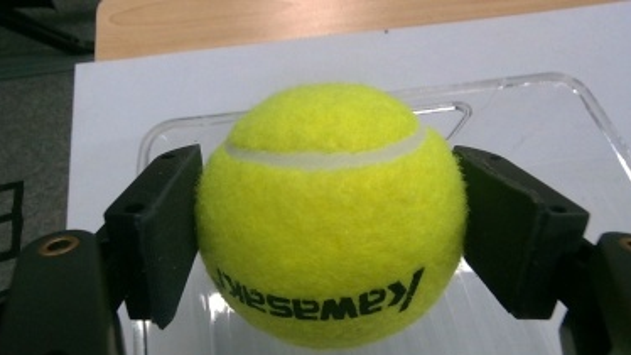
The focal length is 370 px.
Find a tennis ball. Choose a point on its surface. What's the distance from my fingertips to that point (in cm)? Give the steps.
Where the fingertips would meet: at (318, 187), depth ~ 10.8 cm
Tennis ball: at (329, 207), depth ~ 7.8 cm
Ahead = object depth - fingertip depth = 7.8 - 10.8 = -3.0 cm
Right of the fingertips ~ 0.1 cm
Down from the fingertips ~ 0.5 cm
Straight-line distance = sqrt(ahead**2 + right**2 + down**2) = sqrt((-3.0)**2 + 0.1**2 + 0.5**2) = 3.0 cm
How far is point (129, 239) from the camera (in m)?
0.076
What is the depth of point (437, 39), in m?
0.245
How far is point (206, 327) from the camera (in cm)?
16.0
